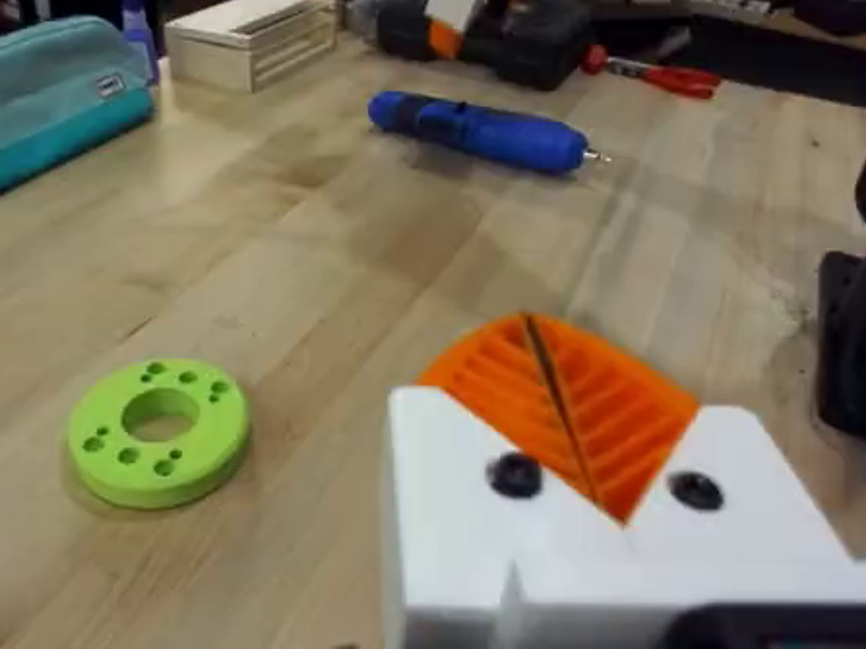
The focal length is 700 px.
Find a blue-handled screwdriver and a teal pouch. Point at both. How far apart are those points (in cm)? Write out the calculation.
Blue-handled screwdriver: at (529, 142), depth ≈ 61.6 cm
Teal pouch: at (39, 93), depth ≈ 59.1 cm
Gap across the image ≈ 41.8 cm
Depth gap = 61.6 − 59.1 = 2.5 cm
Straight-line distance = √(gap across the image² + depth gap²) = √(41.8² + 2.5²) = 41.9 cm
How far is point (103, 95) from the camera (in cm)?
64.1
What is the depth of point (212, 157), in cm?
63.1
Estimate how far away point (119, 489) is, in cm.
32.6
